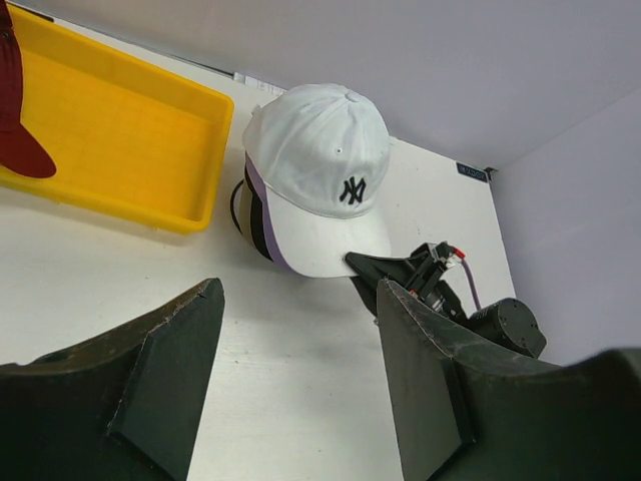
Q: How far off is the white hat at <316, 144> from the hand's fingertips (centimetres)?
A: 32.1 cm
